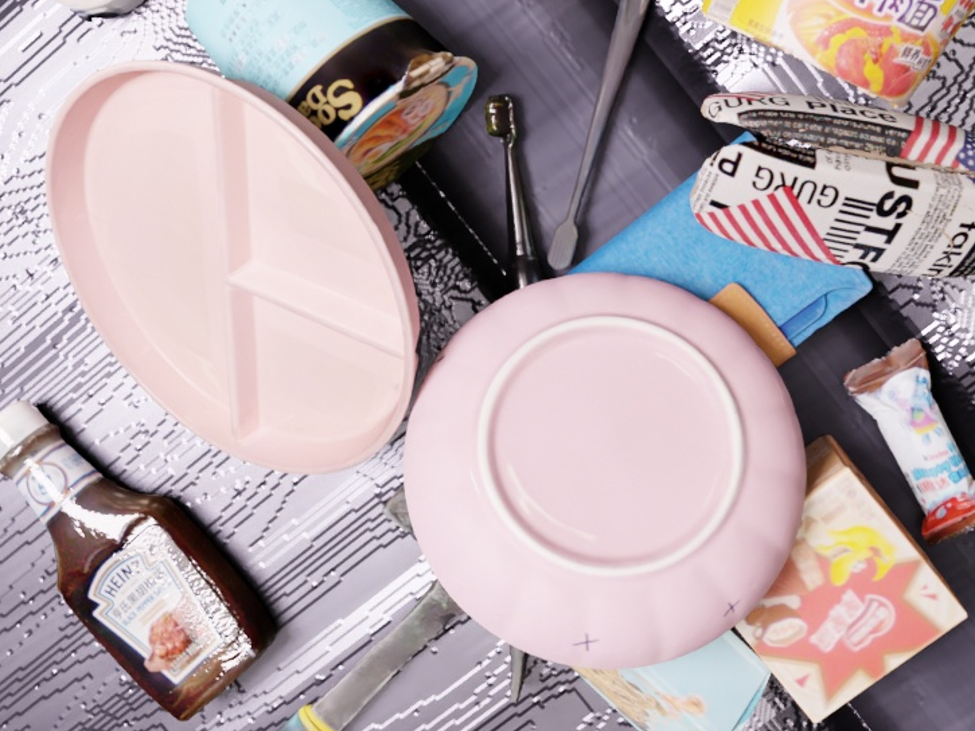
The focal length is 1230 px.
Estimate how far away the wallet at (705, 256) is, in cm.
64.0
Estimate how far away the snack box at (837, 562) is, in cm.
62.6
